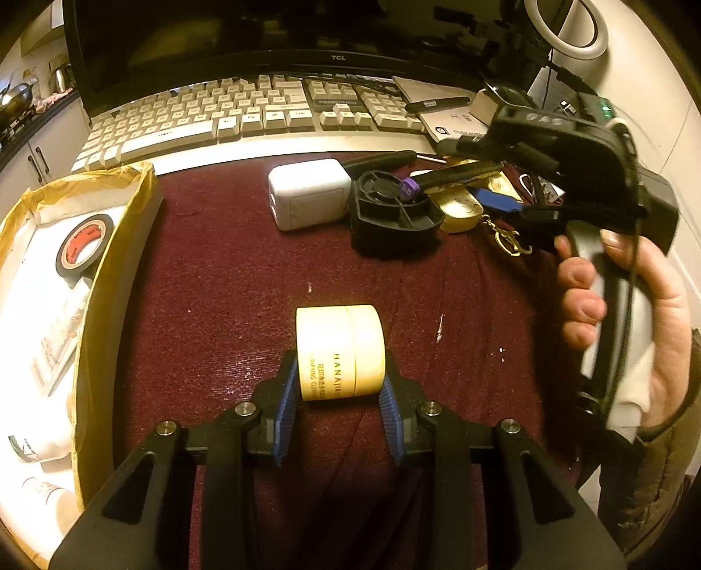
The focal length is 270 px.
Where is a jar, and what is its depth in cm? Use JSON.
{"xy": [339, 353], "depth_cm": 10.3}
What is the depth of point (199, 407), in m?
0.108
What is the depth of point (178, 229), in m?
0.162
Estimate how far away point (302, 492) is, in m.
0.095
